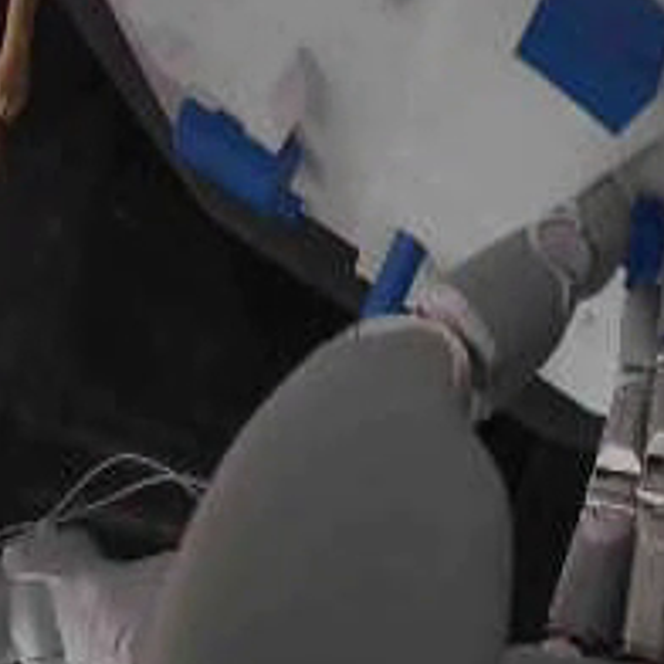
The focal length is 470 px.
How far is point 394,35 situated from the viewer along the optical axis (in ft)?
0.380

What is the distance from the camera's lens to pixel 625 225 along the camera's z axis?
0.322 ft

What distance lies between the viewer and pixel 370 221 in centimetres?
23.8

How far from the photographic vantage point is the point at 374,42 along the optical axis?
12.4cm

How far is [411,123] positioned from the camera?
0.144 m

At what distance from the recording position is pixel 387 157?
0.174 meters

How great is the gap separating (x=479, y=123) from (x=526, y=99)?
0.070 feet

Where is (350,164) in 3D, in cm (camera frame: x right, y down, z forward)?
(0.6, -5.7, 19.9)

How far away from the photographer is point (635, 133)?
0.079 meters

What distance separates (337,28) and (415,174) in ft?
0.185

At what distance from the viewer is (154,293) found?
109.2cm

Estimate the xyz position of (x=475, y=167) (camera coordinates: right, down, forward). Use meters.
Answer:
(0.043, -0.042, 0.139)

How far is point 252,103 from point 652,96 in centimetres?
17.0

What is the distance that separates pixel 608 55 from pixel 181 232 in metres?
1.160

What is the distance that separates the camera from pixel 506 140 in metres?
0.118

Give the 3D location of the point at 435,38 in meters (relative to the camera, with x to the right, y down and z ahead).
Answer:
(0.021, -0.059, 0.107)
